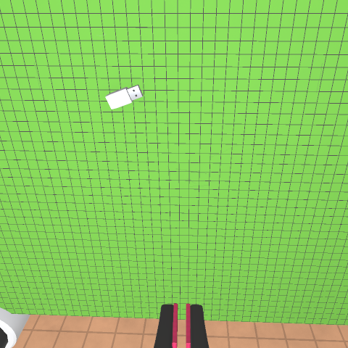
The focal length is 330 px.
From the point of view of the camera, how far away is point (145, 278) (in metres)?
0.461

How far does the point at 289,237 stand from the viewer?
1.347 feet

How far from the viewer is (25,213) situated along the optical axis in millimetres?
418

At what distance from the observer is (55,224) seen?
424mm

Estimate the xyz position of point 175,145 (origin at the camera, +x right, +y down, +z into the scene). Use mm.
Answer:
(1, -30, 360)

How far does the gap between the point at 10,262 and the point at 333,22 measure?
479mm

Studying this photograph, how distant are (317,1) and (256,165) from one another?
6.53 inches

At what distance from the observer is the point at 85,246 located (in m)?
0.439

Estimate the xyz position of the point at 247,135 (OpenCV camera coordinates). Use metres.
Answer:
(0.078, -0.040, 0.348)

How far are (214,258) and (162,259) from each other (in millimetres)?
68

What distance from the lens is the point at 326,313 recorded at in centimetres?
47.4

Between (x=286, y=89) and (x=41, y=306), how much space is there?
458 mm

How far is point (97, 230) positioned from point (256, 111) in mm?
245

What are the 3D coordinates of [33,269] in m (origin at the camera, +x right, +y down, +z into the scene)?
(-0.196, 0.133, 0.466)

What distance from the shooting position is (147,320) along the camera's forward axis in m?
0.693

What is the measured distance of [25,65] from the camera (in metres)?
0.328

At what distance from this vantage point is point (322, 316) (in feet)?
1.565
